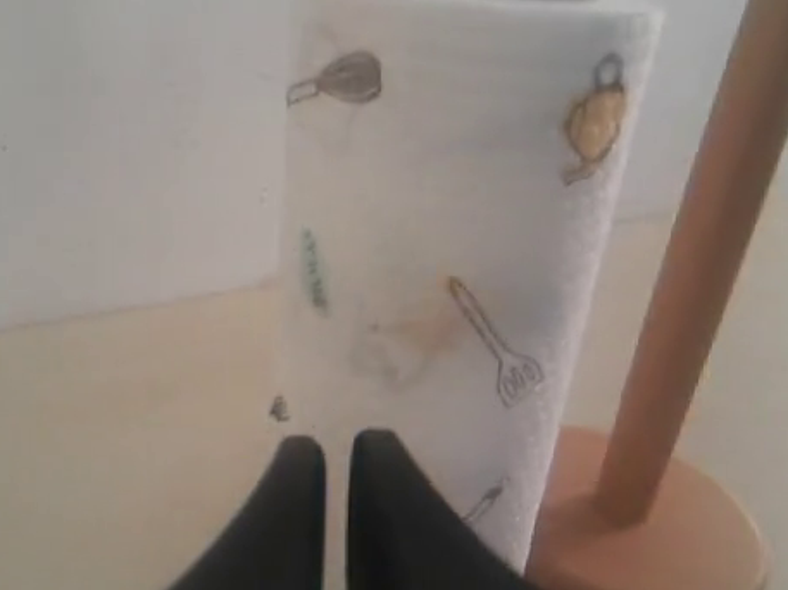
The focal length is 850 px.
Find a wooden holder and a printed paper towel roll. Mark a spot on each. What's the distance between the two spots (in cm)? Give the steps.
Wooden holder: at (644, 544), depth: about 36.1 cm
Printed paper towel roll: at (464, 107), depth: about 16.6 cm
Offset across the image: about 17.4 cm
Depth offset = 36.1 - 16.6 = 19.5 cm
Straight-line distance = sqrt(offset across the image^2 + depth offset^2) = sqrt(17.4^2 + 19.5^2) = 26.1 cm
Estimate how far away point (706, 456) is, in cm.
46.7
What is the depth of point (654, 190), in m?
0.768
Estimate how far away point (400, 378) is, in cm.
19.4
